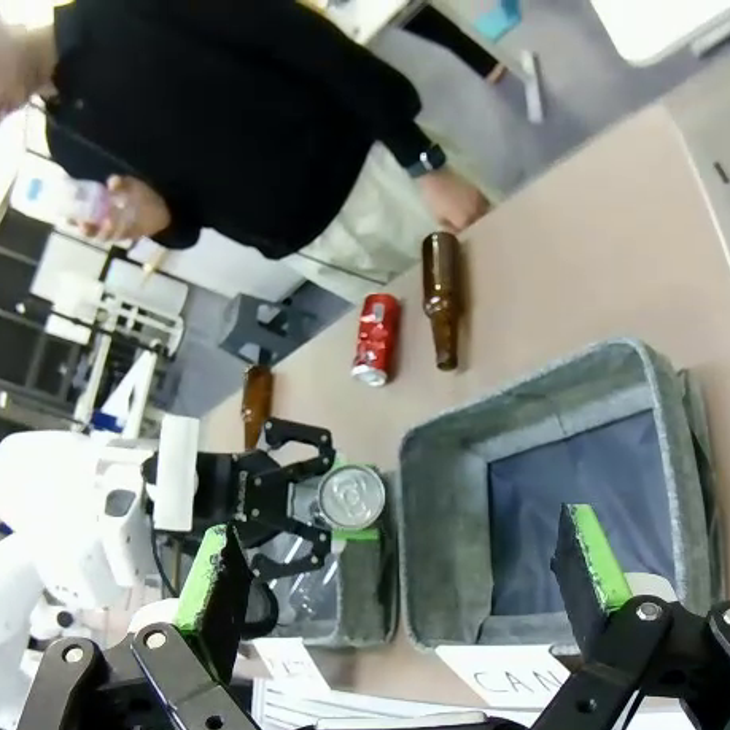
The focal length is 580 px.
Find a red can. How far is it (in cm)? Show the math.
Location: (379, 314)
Endpoints: (370, 385), (383, 294)
Size in the image = √((383 − 370)² + (385 − 294)²) = 92 px
True size ≈ 13.2 cm
Distance = focal length × true size ÷ size in the image = 580 × 13.2 ÷ 92 = 83.2 cm
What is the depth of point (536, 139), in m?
2.083
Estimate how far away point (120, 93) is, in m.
0.696
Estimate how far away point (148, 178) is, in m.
0.809
